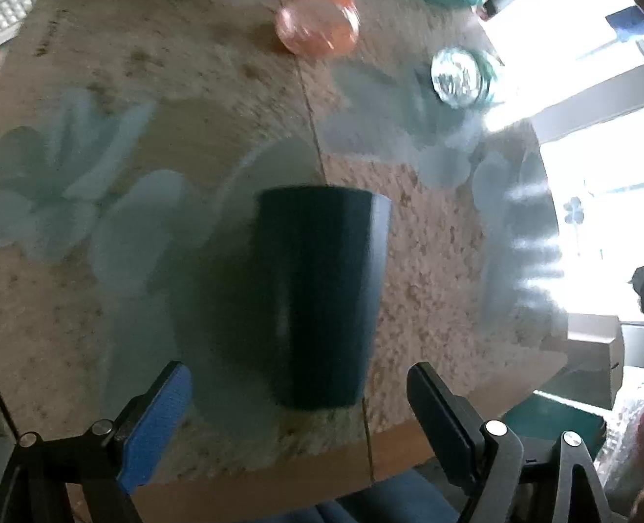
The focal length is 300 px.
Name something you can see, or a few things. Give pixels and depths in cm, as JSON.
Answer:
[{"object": "tabletop", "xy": [432, 272], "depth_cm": 23.2}]

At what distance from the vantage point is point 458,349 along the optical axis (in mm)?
236

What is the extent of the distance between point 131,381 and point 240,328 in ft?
0.289

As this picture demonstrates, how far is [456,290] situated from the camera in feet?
0.783

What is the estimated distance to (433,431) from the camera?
0.279 ft

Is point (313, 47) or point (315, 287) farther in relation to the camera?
point (313, 47)

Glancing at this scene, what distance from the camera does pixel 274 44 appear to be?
207 mm

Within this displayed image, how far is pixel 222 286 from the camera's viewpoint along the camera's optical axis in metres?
0.185

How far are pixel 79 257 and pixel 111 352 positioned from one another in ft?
0.228

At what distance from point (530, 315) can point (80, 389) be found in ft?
1.400

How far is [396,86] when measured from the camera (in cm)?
23.8

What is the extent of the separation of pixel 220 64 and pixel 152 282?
176 mm

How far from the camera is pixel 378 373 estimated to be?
0.213 metres

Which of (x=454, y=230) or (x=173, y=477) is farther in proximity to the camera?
(x=454, y=230)

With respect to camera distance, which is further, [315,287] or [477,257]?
[477,257]

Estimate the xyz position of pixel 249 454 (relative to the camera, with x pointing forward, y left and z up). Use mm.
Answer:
(181, 51, -140)

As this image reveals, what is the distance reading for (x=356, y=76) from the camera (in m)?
0.226

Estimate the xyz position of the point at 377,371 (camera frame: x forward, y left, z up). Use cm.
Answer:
(21.3, -4.3, -8.2)
